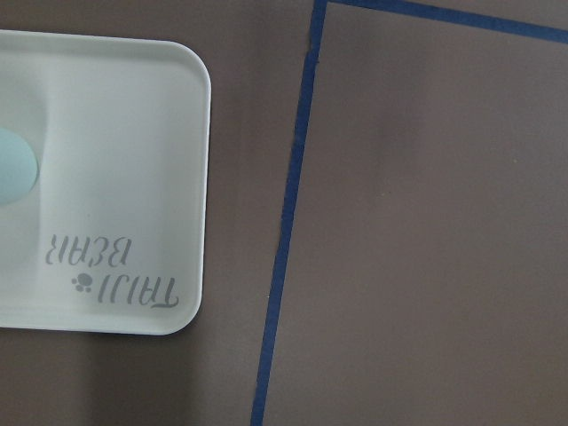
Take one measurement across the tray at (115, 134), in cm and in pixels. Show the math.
True span ≈ 22.9 cm
Edges: (94, 331), (106, 37)
Span in the image = √((106 − 94)² + (331 − 37)²) = 294 px
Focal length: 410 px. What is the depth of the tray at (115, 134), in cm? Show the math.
Depth = focal length × true span / span in the image = 410 × 22.9 / 294 = 31.9 cm
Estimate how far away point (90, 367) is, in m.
0.336
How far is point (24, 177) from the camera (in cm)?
31.8
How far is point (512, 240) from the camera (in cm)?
34.3
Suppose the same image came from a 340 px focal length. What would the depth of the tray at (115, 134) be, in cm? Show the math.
Depth = focal length × true span / span in the image = 340 × 22.9 / 294 = 26.5 cm
